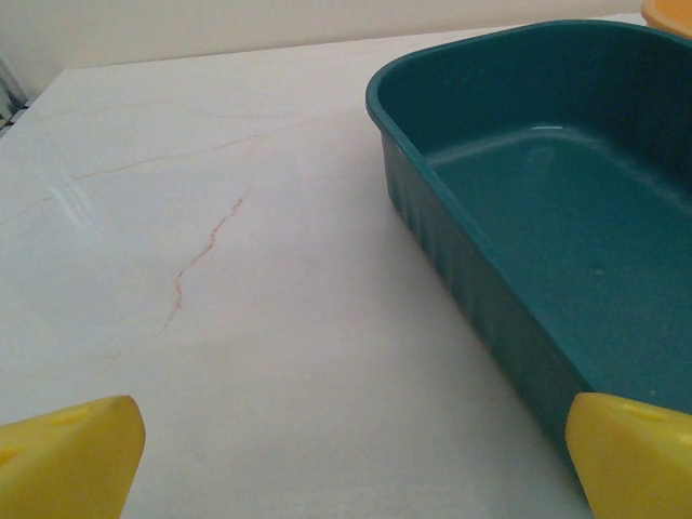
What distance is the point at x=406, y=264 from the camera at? 8.3 in
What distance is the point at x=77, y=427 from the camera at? 3.0 in
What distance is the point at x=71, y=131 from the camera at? 13.0 in
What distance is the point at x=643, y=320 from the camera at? 7.0 in
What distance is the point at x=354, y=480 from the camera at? 5.8 in
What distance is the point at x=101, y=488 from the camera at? 3.2 in
